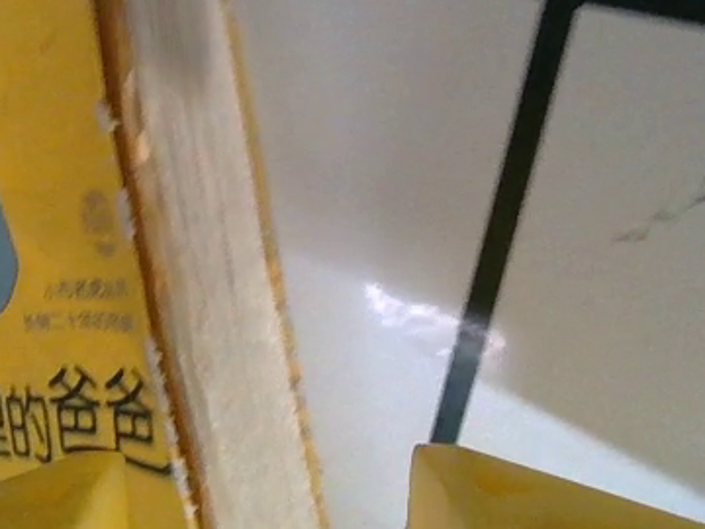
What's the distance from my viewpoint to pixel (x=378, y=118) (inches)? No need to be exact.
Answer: 4 in
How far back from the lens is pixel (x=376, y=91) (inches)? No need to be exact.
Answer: 4 in
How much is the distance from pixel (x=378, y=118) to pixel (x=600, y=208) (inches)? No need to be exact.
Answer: 1 in
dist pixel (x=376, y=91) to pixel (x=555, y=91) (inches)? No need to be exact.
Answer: 1 in
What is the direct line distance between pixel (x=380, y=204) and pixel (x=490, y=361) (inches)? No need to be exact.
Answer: 1 in
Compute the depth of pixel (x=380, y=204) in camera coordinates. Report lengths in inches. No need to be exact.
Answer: 4 in
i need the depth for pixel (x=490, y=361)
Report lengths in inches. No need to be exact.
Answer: 4 in
